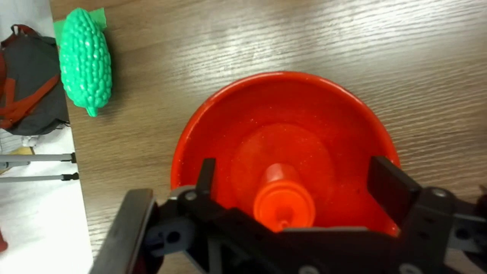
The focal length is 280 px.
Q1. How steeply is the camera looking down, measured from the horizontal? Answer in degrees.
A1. 79

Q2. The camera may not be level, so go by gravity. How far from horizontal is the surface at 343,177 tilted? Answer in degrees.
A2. 31

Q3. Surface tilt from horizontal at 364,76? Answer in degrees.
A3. 0

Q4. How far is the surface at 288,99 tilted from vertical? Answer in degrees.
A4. 26

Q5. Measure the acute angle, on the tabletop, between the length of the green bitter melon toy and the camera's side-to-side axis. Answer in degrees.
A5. 86

